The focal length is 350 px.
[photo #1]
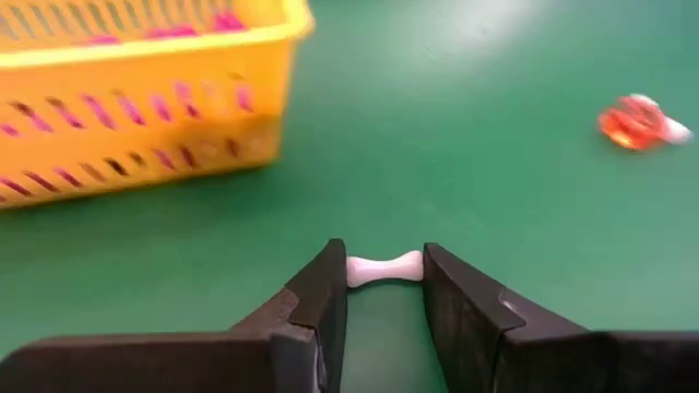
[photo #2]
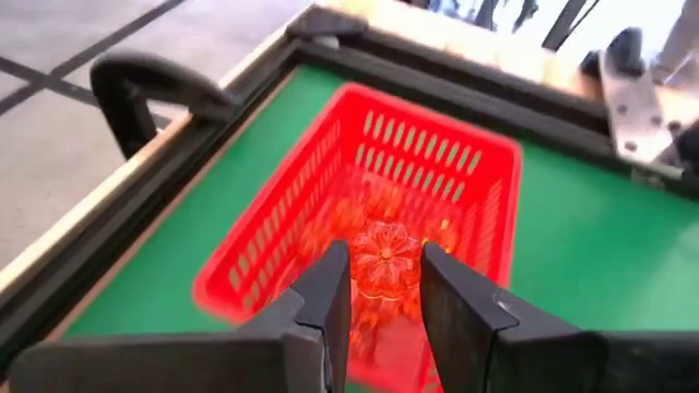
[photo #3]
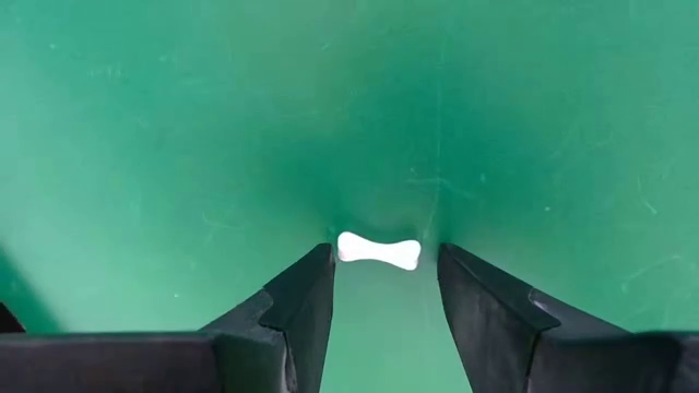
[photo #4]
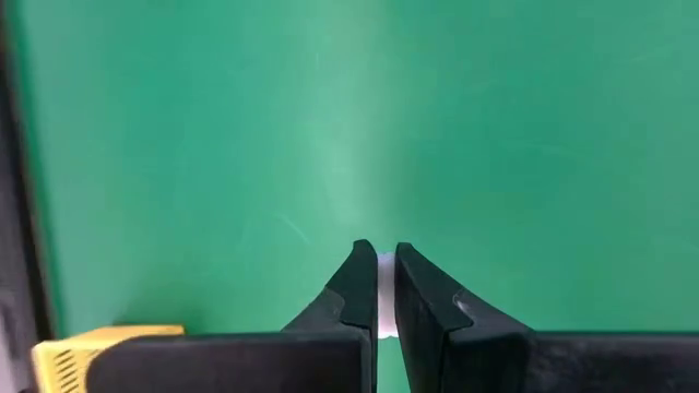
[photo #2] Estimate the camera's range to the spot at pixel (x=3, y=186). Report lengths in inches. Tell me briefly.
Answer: It's about 42.0 inches away.
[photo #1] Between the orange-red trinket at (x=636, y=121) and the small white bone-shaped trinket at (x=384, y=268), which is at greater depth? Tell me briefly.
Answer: The more distant is the orange-red trinket.
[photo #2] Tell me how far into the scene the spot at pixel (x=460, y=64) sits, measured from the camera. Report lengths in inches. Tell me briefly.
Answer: Around 14.4 inches.
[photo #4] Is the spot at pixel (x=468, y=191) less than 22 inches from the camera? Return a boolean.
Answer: true
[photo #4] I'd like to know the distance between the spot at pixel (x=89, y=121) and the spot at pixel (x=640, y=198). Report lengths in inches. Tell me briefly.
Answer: Somewhere around 17.2 inches.
